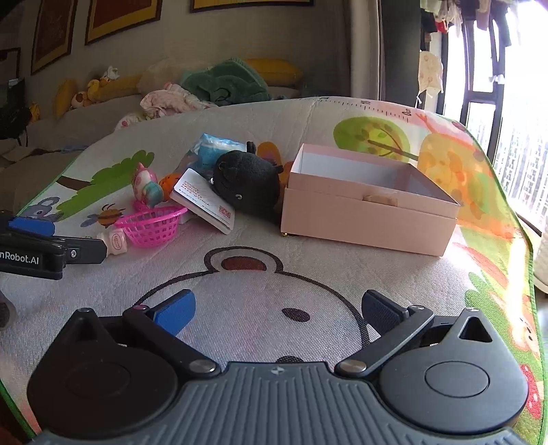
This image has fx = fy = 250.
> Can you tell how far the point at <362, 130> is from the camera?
18.8 inches
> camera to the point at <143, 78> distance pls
39.3 inches
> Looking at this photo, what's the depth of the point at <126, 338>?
3.0 inches
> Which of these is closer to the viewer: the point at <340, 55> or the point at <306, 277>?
the point at <306, 277>
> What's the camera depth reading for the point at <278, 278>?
8.9 inches
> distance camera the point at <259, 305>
7.7 inches
